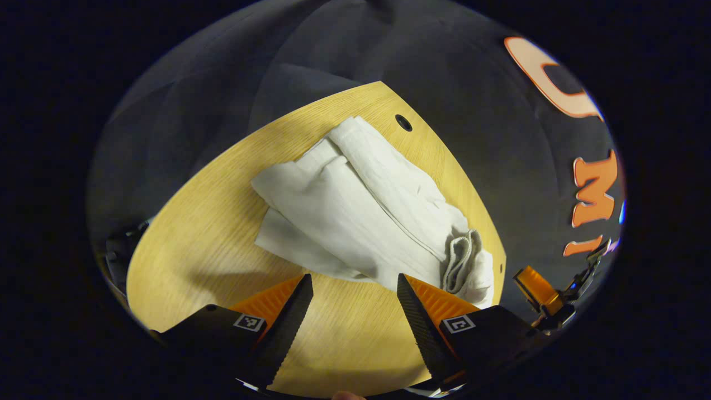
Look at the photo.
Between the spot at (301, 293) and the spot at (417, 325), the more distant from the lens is the spot at (301, 293).
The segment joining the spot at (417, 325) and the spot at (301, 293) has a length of 9 centimetres.
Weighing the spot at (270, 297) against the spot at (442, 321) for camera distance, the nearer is the spot at (442, 321).
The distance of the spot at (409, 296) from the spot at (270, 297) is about 10 centimetres.
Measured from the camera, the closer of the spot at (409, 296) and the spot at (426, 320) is the spot at (426, 320).
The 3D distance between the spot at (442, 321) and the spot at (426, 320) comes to 1 centimetre.
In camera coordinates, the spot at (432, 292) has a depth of 11 centimetres.
